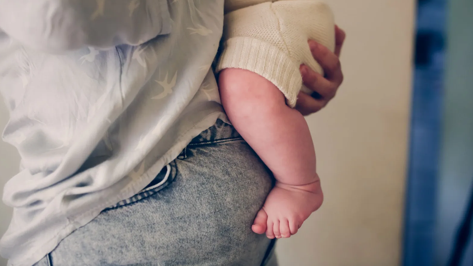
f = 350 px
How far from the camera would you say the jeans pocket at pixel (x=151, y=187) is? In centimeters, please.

36.7 centimeters or so.

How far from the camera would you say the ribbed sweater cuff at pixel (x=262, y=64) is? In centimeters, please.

37.4 centimeters or so.

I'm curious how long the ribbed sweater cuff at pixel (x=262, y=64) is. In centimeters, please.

It measures roughly 9.5 centimeters.

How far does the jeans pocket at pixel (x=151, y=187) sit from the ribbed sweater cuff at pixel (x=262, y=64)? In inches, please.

Roughly 6.8 inches.

